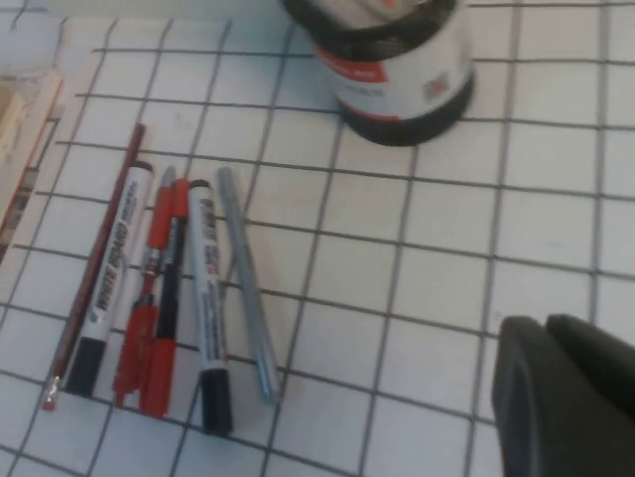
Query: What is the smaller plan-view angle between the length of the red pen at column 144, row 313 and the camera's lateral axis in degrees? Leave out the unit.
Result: 84
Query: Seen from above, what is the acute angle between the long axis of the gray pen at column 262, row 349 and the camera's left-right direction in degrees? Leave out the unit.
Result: 75
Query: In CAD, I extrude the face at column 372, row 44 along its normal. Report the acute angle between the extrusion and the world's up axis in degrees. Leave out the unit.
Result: 83
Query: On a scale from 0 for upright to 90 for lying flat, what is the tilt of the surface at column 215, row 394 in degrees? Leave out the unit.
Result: 77
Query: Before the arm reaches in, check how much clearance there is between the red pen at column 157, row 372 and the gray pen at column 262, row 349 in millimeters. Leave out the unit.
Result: 18
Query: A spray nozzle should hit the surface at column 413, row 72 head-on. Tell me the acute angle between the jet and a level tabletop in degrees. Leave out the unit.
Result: 2
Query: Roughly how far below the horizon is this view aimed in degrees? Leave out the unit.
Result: 63
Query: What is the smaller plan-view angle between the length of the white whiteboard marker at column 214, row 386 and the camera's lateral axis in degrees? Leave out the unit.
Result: 81
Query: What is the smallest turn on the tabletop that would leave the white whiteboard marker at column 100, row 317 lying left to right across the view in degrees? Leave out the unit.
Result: 82
